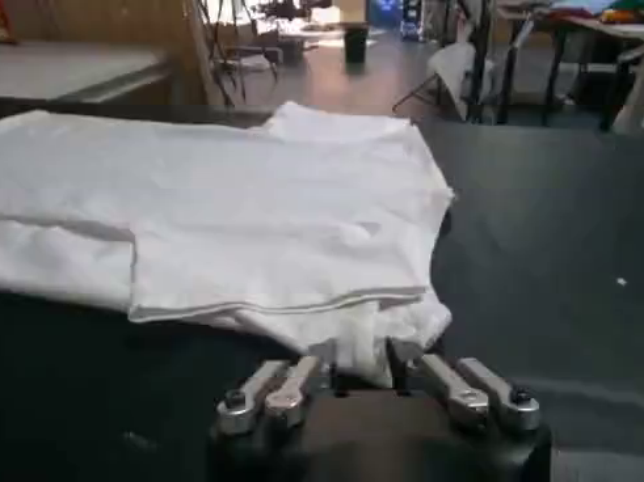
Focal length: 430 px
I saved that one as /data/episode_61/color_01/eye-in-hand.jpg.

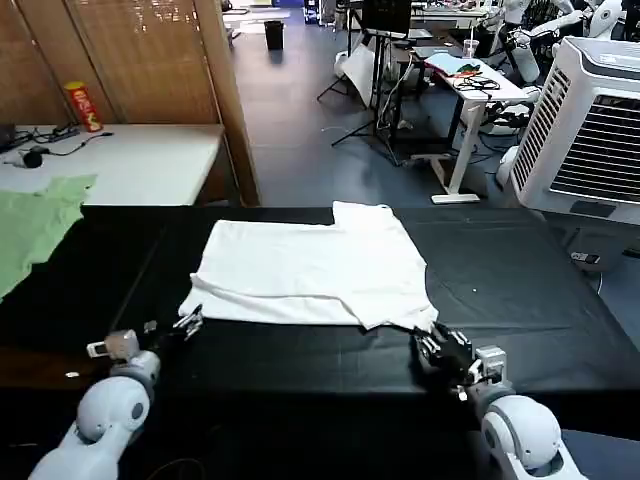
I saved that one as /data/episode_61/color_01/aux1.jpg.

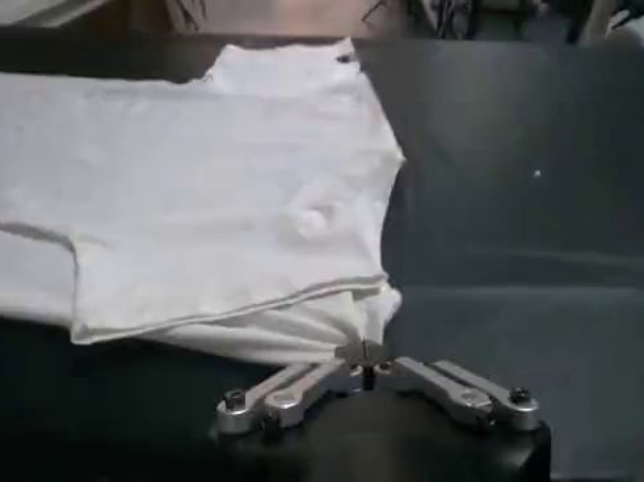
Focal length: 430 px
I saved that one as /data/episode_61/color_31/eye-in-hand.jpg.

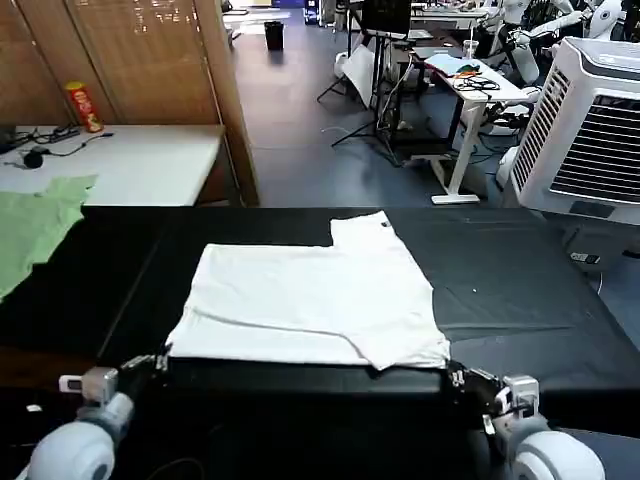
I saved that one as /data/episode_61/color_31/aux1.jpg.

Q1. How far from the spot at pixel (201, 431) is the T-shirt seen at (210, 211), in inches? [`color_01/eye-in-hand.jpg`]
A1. 8.2 inches

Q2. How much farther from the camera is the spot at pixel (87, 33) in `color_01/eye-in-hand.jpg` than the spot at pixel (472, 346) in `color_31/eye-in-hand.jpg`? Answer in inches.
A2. 45.0 inches

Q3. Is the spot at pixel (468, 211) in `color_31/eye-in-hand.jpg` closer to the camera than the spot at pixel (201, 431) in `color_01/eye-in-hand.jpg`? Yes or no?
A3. no

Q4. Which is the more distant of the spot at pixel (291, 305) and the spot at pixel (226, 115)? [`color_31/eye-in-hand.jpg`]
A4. the spot at pixel (226, 115)

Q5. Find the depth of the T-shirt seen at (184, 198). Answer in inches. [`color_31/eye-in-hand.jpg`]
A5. 14.5 inches

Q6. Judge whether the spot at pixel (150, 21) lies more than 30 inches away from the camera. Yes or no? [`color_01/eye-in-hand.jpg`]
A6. yes

